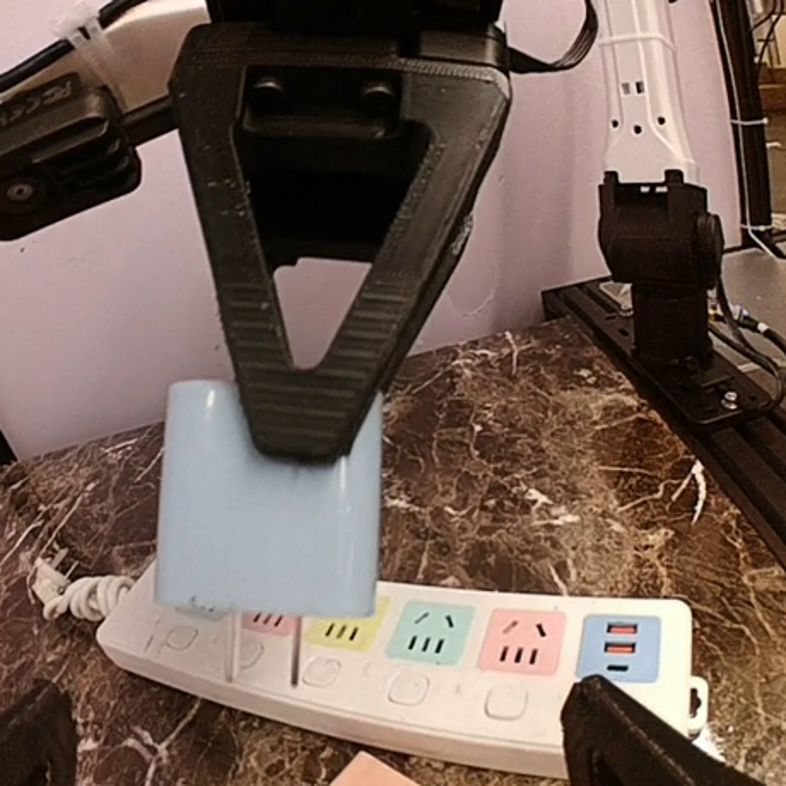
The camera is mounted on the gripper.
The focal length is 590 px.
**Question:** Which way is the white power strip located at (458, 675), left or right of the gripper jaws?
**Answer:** Right

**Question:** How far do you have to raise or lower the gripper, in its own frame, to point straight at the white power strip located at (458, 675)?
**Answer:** Down by 10.1 cm

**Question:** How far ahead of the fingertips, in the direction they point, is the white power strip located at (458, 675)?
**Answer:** 9.5 cm

